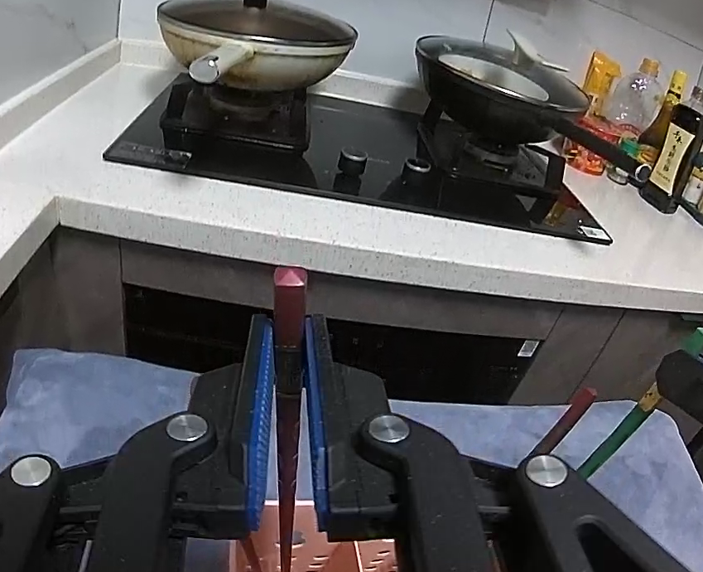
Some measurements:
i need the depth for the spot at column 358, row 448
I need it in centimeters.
Depth: 8 cm.
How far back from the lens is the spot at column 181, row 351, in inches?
Around 27 in.
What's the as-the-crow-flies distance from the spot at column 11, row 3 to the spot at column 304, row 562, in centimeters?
I'd say 70 cm.
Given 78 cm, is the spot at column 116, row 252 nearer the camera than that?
Yes.
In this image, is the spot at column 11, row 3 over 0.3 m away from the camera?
Yes.
